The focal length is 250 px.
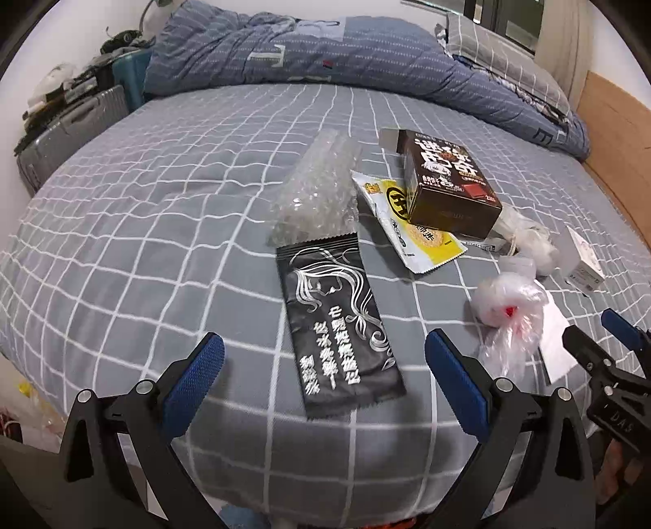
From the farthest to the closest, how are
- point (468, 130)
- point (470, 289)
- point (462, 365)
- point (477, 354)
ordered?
point (468, 130) > point (470, 289) > point (477, 354) > point (462, 365)

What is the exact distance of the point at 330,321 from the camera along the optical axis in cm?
15.4

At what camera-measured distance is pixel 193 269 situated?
0.577 feet

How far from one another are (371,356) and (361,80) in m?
0.836

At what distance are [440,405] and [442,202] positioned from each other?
165 mm

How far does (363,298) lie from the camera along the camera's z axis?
162 mm

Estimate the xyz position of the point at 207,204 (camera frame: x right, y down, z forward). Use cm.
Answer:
(-11.6, -6.3, 22.7)

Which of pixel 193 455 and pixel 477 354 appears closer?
pixel 193 455

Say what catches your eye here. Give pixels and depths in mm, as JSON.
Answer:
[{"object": "brown box", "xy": [448, 183], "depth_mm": 198}, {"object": "bed", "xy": [122, 244], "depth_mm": 180}]

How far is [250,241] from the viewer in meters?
0.193

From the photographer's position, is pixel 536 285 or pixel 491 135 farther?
pixel 491 135

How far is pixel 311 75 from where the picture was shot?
0.646m

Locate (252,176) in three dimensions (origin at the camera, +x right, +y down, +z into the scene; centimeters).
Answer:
(-7.9, -10.3, 26.3)

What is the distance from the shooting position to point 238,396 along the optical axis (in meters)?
0.122

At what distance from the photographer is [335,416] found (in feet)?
0.400

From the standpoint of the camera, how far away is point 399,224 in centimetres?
21.5

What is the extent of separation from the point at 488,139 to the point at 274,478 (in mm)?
788

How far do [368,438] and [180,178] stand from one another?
0.323m
